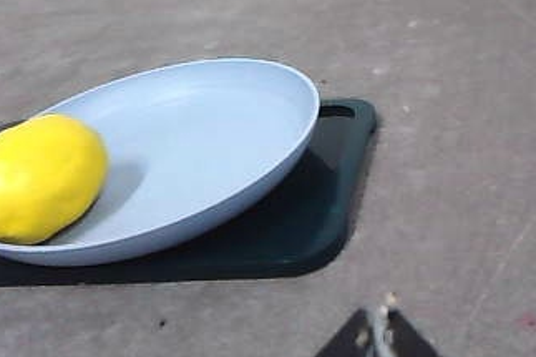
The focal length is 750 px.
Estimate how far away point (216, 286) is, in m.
0.35
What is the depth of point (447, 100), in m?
0.47
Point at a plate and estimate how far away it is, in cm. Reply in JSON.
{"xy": [203, 136], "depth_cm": 44.6}
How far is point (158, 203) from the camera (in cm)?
39.3
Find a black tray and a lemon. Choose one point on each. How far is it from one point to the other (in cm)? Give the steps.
Black tray: at (294, 231), depth ≈ 36.7 cm
Lemon: at (37, 176), depth ≈ 35.6 cm
Difference in the image plane ≈ 12.3 cm
Depth difference = 36.7 - 35.6 = 1.1 cm
Distance = √(difference in the image plane² + depth difference²) = √(12.3² + 1.1²) = 12.3 cm
